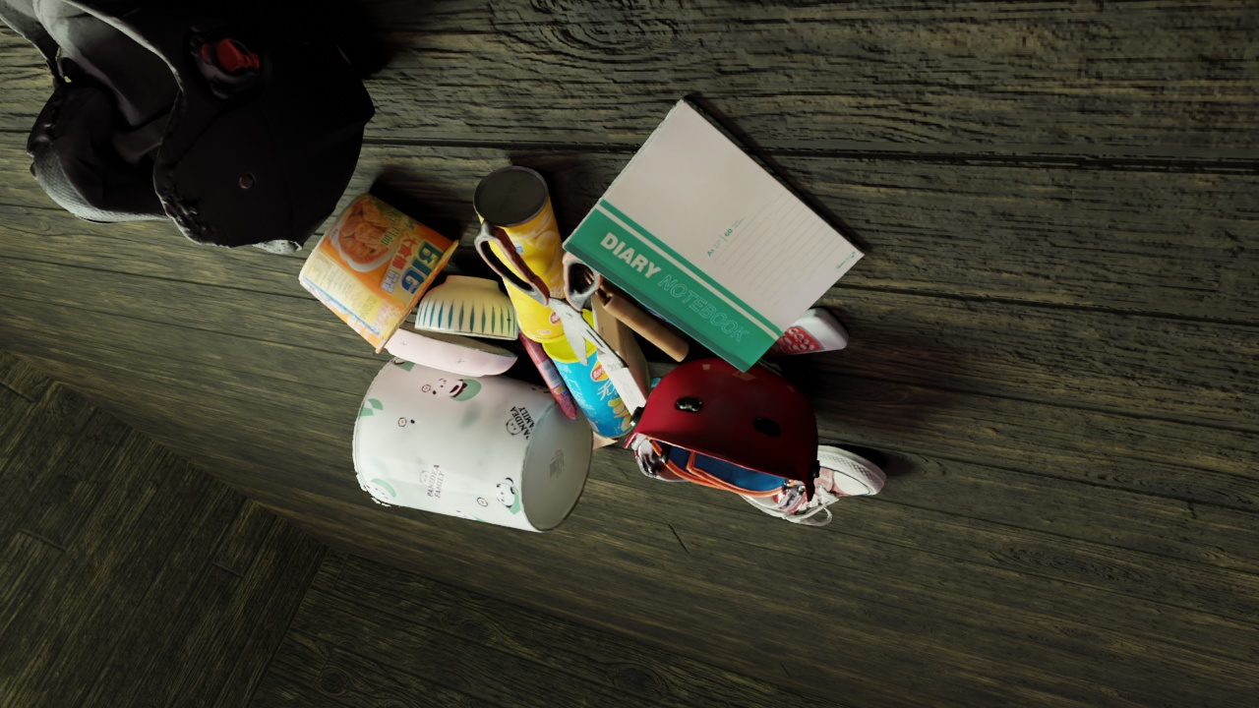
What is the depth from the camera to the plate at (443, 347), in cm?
112.8
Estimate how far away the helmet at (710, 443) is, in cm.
97.0
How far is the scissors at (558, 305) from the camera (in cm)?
84.6
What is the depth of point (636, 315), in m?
0.908
